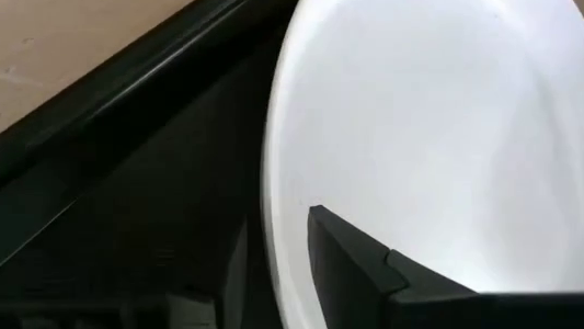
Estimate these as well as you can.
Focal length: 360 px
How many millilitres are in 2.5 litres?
There are 2,500 millilitres in 2.5 litres.

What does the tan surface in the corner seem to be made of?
Possibly wood or laminate

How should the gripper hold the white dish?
Grip it gently but firmly by the rim and keep it level while lifting.

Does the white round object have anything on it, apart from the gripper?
No, it looks empty

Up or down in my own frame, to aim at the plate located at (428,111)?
up

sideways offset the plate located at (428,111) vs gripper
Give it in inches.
right by 2.9 in

